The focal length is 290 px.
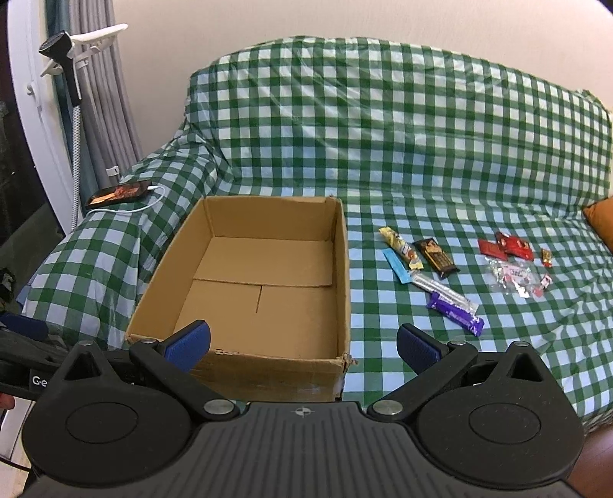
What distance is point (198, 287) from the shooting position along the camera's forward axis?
19.94 inches

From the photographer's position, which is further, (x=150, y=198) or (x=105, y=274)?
(x=150, y=198)

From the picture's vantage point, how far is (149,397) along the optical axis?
5.4 cm

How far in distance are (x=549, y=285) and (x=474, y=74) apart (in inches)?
23.00

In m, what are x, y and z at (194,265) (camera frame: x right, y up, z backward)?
(-0.211, -0.018, -0.528)

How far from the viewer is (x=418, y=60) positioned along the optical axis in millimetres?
584

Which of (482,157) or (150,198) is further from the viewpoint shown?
(482,157)

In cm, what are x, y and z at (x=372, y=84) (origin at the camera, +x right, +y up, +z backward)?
(18.0, 44.6, -63.7)

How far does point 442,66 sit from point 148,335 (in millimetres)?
887

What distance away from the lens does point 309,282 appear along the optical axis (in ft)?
1.69

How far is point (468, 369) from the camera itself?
0.07 meters

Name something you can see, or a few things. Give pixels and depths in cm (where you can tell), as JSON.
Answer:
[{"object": "blue stick", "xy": [398, 266], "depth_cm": 56.8}, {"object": "dark chocolate bar", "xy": [437, 258], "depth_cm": 56.9}, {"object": "orange cushion", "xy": [600, 222]}, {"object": "purple bar", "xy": [455, 318], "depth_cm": 45.3}, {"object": "yellow bar", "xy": [400, 247], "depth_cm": 58.7}, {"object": "empty brown cardboard box", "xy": [345, 276], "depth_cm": 39.1}]

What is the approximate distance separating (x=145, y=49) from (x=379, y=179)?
38.94 inches

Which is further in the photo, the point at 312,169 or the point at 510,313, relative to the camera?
the point at 312,169

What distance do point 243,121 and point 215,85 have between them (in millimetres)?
141

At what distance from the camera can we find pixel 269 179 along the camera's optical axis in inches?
31.38

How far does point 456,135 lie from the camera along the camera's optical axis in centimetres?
66.0

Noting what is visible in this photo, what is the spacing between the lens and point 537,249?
22.66 inches
